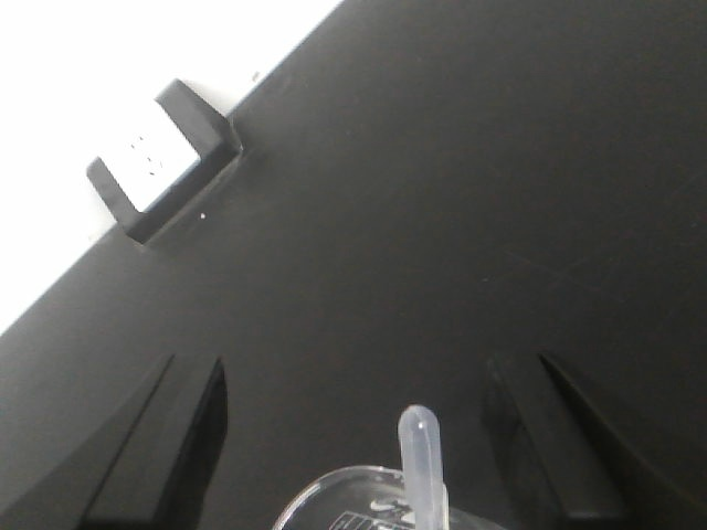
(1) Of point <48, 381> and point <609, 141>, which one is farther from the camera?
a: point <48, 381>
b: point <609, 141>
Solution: a
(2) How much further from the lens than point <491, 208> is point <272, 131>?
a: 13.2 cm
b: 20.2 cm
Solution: b
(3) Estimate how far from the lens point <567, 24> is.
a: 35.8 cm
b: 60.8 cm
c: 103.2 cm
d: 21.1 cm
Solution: a
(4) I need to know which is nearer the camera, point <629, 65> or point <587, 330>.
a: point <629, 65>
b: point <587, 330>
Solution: b
